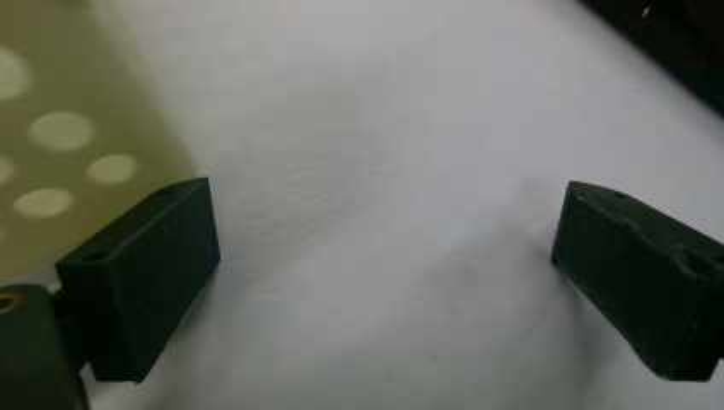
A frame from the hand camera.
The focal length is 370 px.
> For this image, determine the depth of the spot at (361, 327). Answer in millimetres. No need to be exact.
About 92 mm.
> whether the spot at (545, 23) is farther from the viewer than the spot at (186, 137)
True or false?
True.
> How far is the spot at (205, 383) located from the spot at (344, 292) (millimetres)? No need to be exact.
About 38 mm.
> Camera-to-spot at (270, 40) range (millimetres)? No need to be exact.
About 131 mm.
